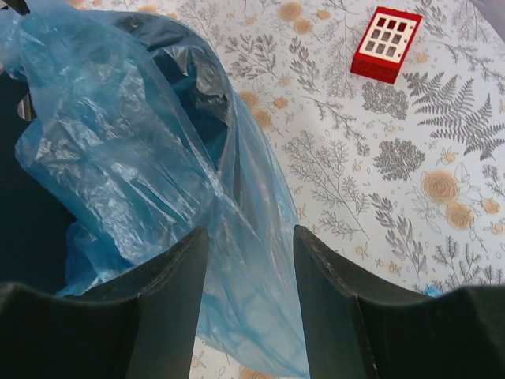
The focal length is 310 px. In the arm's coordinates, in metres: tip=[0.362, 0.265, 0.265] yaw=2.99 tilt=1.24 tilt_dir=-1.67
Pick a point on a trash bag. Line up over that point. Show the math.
Trash bag: at (143, 138)
Where the gripper would land: (254, 240)
Gap right in the image ≈ -0.054 m
Gap up in the image ≈ 0.046 m
Image right, in the arm's axes = (cos(yaw), sin(yaw)) = (cos(2.99), sin(2.99)) = (-0.989, 0.151)
Image up, in the arm's axes = (-sin(yaw), cos(yaw)) = (-0.151, -0.989)
Move = gap right · image right + gap up · image up = -0.054 · (-0.989, 0.151) + 0.046 · (-0.151, -0.989) = (0.046, -0.054) m
New position = tip + move = (0.362, 0.265) + (0.046, -0.054) = (0.408, 0.211) m
Length of the move = √(0.046² + (-0.054)²) = 0.071 m
Lined up before moving (within 0.02 m)? 0.071 ≥ 0.02, so no
